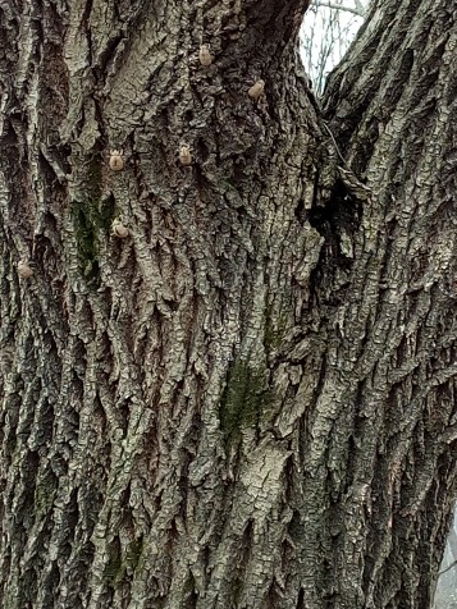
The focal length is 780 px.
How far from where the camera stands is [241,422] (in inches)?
48.7

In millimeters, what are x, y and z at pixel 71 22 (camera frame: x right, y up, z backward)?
(-256, 461, -1281)

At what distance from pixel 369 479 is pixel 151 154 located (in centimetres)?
63

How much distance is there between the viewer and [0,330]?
1.35 metres

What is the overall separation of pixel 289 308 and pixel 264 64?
403 millimetres

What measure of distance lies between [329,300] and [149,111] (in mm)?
425

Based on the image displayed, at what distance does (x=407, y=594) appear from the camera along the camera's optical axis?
126cm

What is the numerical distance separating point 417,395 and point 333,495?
0.69 feet

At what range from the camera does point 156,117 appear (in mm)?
1254

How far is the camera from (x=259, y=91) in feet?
4.12

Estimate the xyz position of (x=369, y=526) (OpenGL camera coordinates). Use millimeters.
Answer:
(226, -355, -1232)

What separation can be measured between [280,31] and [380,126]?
0.25 meters

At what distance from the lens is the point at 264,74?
4.19ft

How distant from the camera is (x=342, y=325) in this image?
1272mm

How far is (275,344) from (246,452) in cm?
18

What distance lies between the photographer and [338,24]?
7461 mm

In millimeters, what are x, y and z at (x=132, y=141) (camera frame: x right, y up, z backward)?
(-155, 264, -1265)

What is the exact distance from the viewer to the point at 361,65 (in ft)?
4.74
